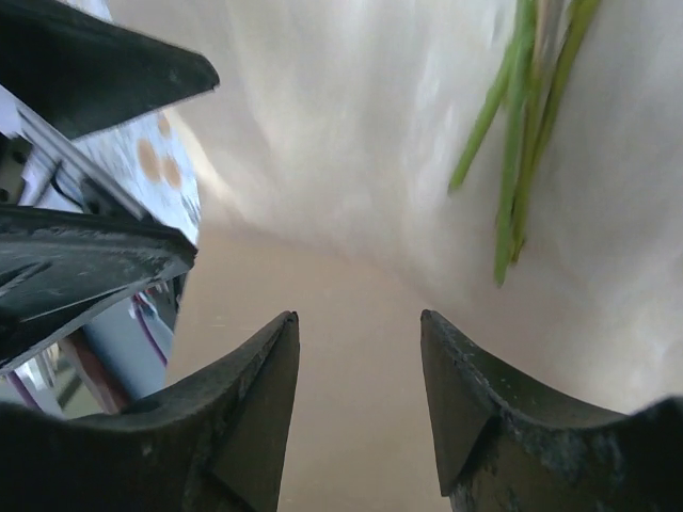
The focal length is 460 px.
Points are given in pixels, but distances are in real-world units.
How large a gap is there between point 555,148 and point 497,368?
106 mm

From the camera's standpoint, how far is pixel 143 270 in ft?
0.443

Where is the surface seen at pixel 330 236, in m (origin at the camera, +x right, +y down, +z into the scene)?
(-0.006, -0.011, 0.270)

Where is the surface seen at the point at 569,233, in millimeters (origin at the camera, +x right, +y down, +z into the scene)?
(87, -9, 171)

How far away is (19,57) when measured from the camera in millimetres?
166

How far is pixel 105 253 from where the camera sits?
126 mm

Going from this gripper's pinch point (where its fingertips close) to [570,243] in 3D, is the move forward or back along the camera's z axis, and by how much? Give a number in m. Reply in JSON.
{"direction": "forward", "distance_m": 0.024}

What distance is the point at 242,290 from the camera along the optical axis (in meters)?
0.291

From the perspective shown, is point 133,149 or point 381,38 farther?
point 133,149

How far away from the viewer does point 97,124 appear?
0.192 m

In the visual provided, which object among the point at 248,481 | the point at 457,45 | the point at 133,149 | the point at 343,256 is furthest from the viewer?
the point at 133,149

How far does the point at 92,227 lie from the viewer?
124 millimetres

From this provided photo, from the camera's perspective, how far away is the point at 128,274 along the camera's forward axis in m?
0.136

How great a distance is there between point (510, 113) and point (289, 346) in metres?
0.118

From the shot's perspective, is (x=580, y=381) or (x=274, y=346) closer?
(x=274, y=346)

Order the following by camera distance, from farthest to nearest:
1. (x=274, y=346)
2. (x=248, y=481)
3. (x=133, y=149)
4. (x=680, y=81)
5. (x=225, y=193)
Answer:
(x=133, y=149) → (x=225, y=193) → (x=680, y=81) → (x=274, y=346) → (x=248, y=481)

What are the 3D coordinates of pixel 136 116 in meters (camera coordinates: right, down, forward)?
(-0.083, -0.056, 0.189)

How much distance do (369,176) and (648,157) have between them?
12.3cm

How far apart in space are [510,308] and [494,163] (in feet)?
0.210

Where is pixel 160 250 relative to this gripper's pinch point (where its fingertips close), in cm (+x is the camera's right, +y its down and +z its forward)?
(-5.6, -2.2, -2.0)

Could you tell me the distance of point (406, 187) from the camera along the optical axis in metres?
0.220

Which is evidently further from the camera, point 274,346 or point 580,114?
point 580,114

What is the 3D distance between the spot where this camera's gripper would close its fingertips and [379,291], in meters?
0.108

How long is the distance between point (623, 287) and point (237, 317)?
208mm

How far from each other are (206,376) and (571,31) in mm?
151

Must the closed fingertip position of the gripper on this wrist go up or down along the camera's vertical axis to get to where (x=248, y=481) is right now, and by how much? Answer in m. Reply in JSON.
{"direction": "down", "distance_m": 0.021}

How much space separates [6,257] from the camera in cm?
12.2
